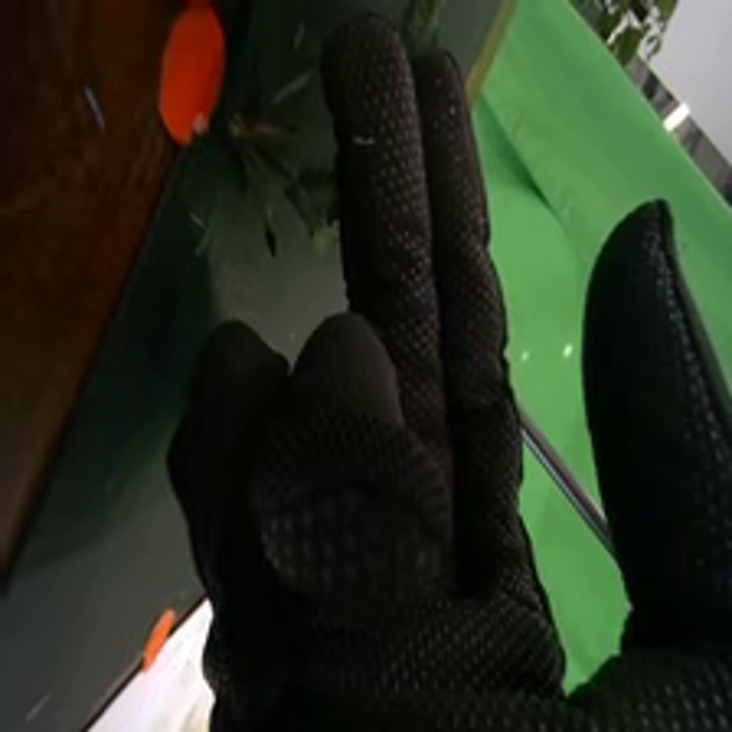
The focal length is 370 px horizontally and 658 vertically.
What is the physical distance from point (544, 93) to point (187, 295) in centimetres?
141.2

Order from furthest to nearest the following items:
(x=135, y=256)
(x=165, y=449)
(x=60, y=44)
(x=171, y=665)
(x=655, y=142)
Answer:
(x=655, y=142), (x=171, y=665), (x=165, y=449), (x=135, y=256), (x=60, y=44)

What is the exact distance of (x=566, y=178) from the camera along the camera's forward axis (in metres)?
1.236

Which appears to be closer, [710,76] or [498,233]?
[498,233]

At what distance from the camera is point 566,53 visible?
1.224m

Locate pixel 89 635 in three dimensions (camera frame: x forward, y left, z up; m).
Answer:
(0.102, 0.078, -0.043)

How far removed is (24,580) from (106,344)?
0.032 metres

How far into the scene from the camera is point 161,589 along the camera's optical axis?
13.7 centimetres

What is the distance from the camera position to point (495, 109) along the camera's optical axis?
4.274 ft

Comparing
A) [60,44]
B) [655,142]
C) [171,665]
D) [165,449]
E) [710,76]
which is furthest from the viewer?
[710,76]

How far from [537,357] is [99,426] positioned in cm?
142.0

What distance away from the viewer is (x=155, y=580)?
0.418ft

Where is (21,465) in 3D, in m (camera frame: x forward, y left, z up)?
(0.060, 0.057, -0.009)

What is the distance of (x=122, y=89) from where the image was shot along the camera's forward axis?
5.2 centimetres

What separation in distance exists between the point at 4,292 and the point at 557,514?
1.441 metres

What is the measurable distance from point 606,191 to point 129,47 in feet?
4.769

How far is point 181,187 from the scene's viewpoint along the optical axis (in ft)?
0.225

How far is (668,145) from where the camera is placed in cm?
120.8

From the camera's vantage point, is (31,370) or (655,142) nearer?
(31,370)

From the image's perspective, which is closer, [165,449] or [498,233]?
[165,449]

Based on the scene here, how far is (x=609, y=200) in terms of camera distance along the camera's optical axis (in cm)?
121.4

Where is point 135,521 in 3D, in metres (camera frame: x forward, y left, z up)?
(0.100, 0.064, -0.024)

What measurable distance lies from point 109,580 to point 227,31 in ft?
0.288
